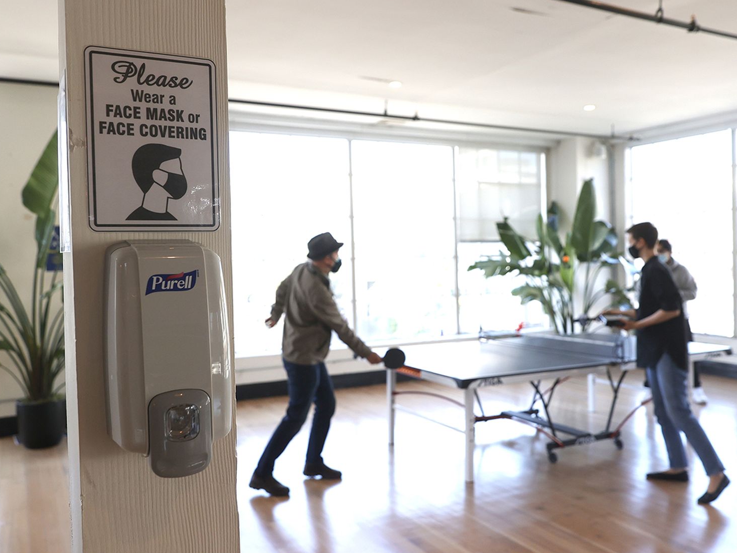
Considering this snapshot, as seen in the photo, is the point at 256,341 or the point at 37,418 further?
the point at 256,341

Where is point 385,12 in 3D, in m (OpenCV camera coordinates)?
(0.10, -1.62, 4.11)

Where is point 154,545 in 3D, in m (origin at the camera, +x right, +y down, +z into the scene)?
(-0.43, 0.53, 1.34)

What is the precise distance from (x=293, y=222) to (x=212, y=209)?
606cm

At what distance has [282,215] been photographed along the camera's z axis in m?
7.35

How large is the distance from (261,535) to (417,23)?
3.20m

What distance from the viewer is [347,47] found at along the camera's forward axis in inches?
189

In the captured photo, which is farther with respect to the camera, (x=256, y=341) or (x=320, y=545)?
(x=256, y=341)

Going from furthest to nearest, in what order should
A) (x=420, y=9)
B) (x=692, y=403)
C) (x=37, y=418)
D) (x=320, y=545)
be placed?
(x=692, y=403)
(x=37, y=418)
(x=420, y=9)
(x=320, y=545)

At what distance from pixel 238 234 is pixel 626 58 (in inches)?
163

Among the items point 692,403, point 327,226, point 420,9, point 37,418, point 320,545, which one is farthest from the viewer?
point 327,226

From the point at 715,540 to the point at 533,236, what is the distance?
237 inches

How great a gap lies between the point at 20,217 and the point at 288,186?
2.67 m

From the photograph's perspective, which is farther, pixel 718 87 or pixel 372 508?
pixel 718 87

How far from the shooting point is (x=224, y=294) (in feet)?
4.31

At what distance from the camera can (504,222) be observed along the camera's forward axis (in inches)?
307

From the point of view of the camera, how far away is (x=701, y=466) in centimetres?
445

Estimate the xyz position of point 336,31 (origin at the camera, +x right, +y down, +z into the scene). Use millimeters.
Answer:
(-212, -1622, 4446)

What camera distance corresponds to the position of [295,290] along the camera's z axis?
13.4ft

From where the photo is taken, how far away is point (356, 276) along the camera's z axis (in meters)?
7.78

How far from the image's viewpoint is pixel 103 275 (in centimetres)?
130

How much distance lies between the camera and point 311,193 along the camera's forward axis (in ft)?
24.7

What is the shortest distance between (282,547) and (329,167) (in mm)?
5016
